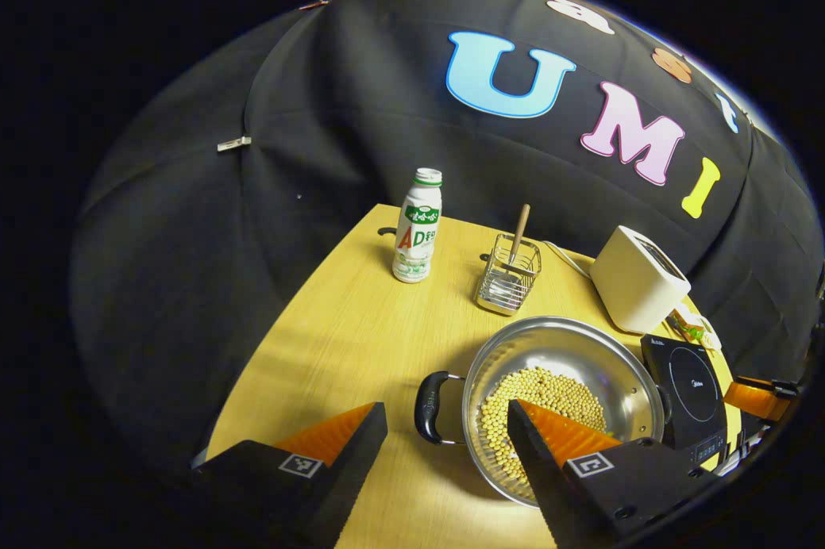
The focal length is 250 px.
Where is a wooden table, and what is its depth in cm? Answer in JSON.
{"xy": [352, 333], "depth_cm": 30.5}
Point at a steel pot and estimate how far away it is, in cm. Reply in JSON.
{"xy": [566, 345], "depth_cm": 31.1}
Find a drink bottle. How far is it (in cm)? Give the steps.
Position in the image: (418, 226)
Endpoints: (397, 221), (436, 229)
Apparent size = √((436 − 397)² + (229 − 221)²) = 40 px
True size ≈ 5.8 cm
Depth = focal length × true size ÷ apparent size = 250 × 5.8 ÷ 40 = 36.2 cm
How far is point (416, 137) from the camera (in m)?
0.521
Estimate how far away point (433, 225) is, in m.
0.358
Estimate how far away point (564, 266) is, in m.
0.590
